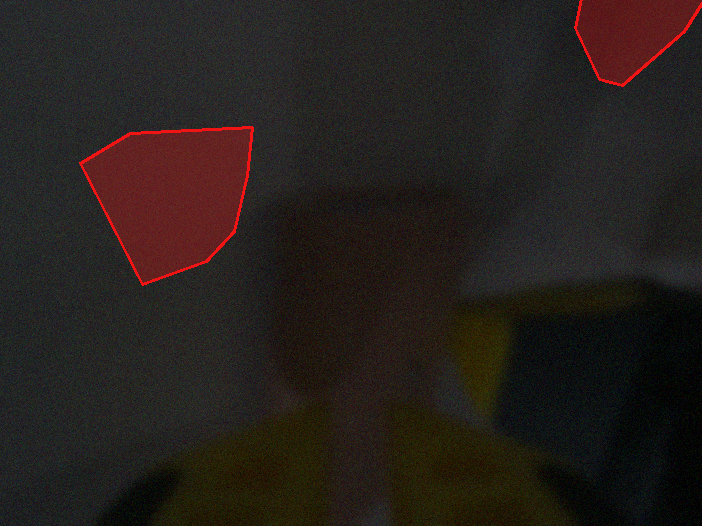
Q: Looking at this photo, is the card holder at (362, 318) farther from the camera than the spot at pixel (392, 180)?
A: No.
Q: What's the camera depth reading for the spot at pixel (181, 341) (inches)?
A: Around 3.6 inches.
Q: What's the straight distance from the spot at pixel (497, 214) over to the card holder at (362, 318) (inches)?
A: Around 4.3 inches.
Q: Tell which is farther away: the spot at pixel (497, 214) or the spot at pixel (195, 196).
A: The spot at pixel (497, 214).
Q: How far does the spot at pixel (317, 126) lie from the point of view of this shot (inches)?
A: Around 4.0 inches.
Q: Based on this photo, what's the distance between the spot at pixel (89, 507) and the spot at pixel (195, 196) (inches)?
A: Around 2.6 inches.
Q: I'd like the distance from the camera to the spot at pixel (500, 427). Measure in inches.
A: Around 5.2 inches.
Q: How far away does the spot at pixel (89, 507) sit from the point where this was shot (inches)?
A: Around 3.4 inches.
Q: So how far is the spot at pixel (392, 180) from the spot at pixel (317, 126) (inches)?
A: Around 1.3 inches.
